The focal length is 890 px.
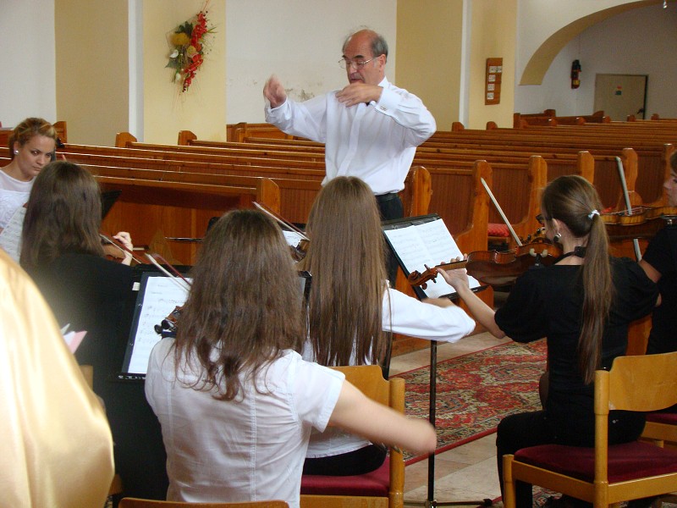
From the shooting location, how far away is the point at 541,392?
115 inches

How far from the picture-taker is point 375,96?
11.1ft

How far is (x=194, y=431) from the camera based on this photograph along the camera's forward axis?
1.68 meters

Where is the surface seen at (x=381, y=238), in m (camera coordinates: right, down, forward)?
(0.11, -0.04, 2.28)

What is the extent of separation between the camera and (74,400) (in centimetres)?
87

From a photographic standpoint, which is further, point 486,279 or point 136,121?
point 136,121

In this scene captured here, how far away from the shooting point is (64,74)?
8578 millimetres

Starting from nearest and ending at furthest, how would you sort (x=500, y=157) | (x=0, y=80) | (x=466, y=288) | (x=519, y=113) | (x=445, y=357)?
(x=466, y=288) → (x=445, y=357) → (x=500, y=157) → (x=0, y=80) → (x=519, y=113)

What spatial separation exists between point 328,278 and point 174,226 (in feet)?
7.68

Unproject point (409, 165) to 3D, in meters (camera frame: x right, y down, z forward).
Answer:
(0.31, -0.39, 3.88)

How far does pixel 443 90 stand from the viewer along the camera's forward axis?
11.8 m

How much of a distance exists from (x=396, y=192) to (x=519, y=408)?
113 centimetres

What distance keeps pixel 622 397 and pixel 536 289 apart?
0.40 meters

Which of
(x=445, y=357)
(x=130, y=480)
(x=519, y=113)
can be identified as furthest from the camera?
(x=519, y=113)

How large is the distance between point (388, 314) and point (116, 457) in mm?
758

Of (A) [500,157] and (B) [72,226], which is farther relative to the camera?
(A) [500,157]

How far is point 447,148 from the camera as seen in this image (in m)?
7.00

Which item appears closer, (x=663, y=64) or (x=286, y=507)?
(x=286, y=507)

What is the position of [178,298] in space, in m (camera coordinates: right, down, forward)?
(-0.39, 0.11, 2.16)

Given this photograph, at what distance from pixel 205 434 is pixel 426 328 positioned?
0.84 meters

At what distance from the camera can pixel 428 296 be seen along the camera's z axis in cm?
270

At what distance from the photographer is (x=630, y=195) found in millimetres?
5133

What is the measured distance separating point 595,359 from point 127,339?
1.22 meters
